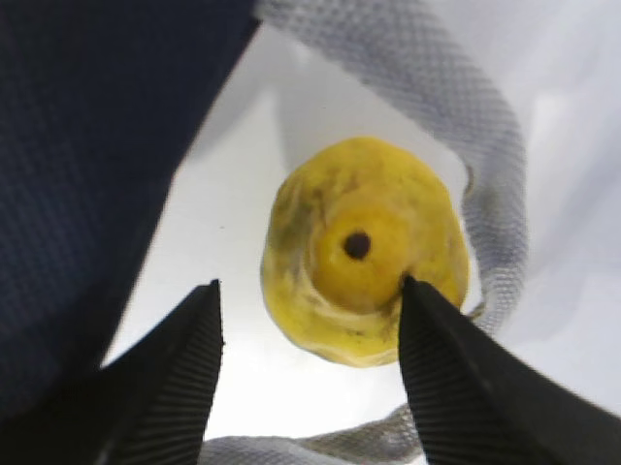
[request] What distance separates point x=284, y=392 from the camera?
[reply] 208 mm.
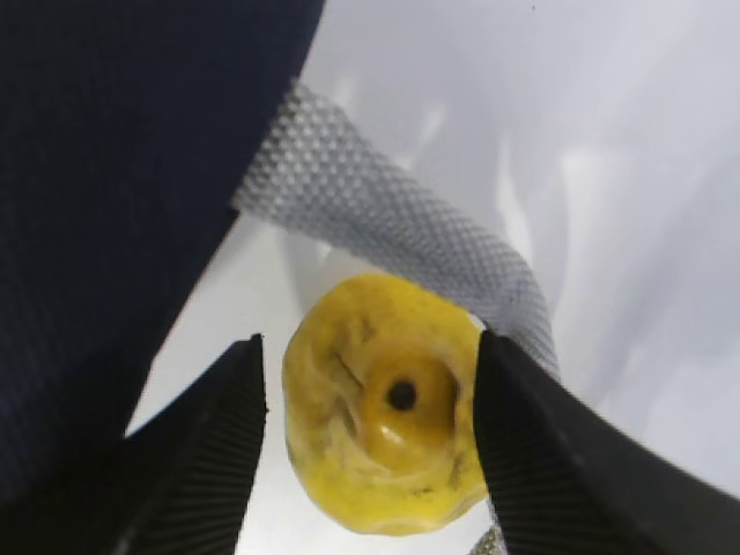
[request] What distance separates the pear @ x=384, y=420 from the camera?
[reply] 122 mm.
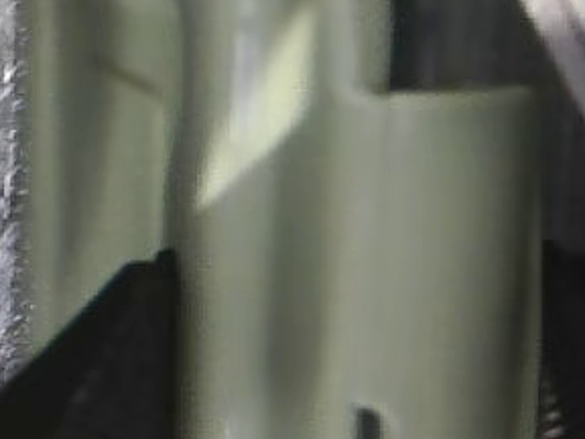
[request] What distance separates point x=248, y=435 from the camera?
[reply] 108 mm.
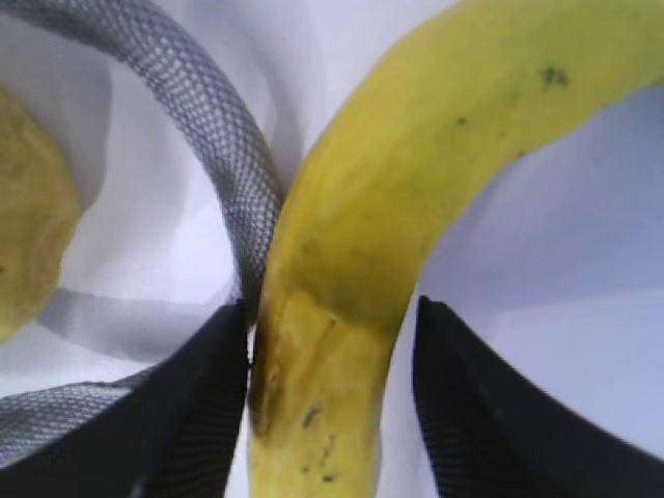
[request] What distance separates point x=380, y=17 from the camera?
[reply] 118 mm.
